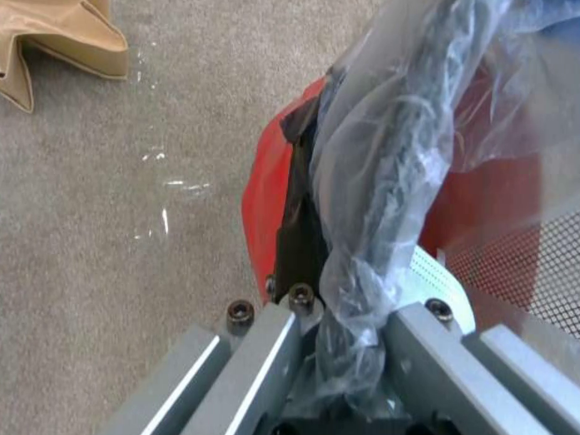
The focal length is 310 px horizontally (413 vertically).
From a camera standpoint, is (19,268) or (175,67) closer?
(19,268)

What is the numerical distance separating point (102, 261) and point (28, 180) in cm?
9.8

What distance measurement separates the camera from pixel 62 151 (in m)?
0.332

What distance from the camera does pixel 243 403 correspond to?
0.230ft

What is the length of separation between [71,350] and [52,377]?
24mm

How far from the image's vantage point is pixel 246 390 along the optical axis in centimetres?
7.3

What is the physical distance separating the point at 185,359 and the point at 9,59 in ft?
1.025

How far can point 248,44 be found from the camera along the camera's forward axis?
43.8 centimetres

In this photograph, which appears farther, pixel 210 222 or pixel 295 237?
pixel 210 222

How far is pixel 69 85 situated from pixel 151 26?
11.3 cm

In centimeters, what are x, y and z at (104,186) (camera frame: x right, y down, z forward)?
(-20.9, -2.6, 34.1)

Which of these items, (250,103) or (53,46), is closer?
(53,46)

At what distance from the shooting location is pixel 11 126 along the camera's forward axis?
1.047 feet

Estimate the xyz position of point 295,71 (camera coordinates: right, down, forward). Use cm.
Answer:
(0.8, -16.5, 46.0)

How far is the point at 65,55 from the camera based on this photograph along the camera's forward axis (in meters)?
0.316

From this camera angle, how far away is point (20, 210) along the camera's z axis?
1.021 feet

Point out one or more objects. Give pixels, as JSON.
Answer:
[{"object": "red bin", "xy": [269, 182]}]

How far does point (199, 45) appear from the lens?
16.19 inches
